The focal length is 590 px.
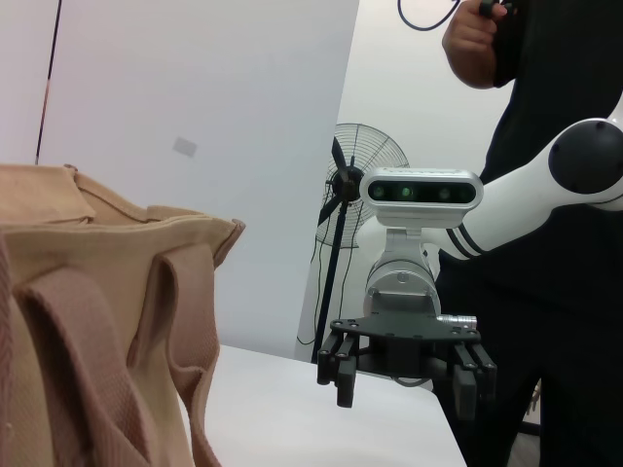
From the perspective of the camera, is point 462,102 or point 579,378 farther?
point 462,102

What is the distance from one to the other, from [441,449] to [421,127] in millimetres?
2027

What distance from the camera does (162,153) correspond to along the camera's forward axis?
2.884ft

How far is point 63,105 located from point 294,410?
541 millimetres

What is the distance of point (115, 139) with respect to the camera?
2.863 feet

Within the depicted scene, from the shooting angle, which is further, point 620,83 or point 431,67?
point 431,67

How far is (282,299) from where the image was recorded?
932 millimetres

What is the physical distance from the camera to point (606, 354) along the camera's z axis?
880 mm

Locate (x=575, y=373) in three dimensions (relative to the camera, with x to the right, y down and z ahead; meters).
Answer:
(0.408, 0.207, 0.903)

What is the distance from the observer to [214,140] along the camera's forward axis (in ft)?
2.888

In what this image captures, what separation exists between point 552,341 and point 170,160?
0.637m

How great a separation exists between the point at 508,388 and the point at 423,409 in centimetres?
19.0

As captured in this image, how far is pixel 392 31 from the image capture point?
251.7 cm

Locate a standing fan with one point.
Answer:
[352,185]

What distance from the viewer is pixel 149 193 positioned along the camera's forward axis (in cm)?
88.6

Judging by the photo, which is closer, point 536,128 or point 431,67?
point 536,128

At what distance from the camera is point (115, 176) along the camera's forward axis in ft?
2.885

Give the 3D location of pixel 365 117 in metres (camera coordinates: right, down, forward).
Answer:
(0.263, -0.518, 2.582)
